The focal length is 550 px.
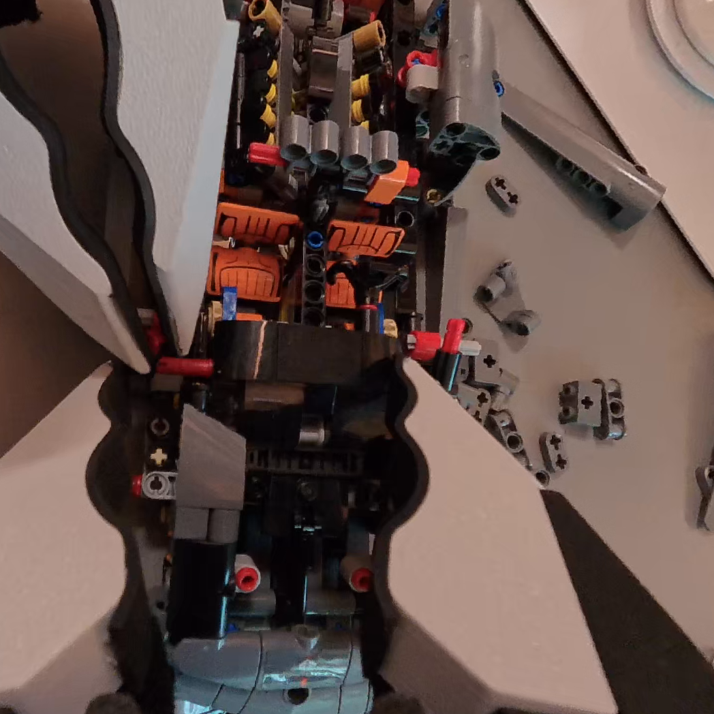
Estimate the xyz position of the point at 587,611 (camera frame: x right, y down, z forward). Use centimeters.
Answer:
(2.9, 3.3, 7.4)

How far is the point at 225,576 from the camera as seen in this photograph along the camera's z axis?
0.123 m

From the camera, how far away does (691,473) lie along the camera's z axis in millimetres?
240

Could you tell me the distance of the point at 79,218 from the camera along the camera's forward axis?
0.327ft

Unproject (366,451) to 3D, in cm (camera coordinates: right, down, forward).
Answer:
(0.1, 2.8, 15.5)

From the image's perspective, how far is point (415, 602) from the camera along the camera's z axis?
71mm

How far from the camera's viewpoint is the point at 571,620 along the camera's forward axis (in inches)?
2.85

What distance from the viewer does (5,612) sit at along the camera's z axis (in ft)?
0.194

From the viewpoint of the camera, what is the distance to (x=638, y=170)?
0.248 meters

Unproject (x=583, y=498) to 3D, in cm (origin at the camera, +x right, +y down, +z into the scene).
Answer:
(8.1, 5.5, 21.9)

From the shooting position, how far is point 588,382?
222 millimetres

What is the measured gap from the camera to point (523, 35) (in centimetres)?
26.2
